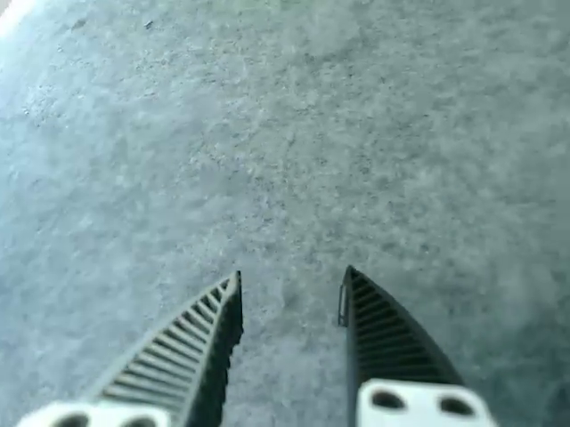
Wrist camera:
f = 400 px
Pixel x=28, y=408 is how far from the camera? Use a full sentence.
The estimated depth of pixel x=28, y=408 from the camera is 17.6 centimetres.
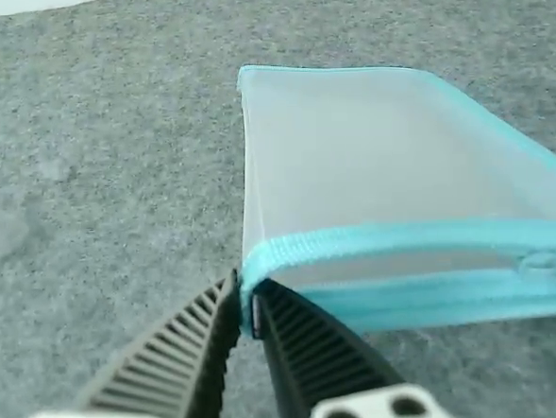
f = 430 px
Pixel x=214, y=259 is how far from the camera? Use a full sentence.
The estimated depth of pixel x=214, y=259 from the camera is 21.5 centimetres.
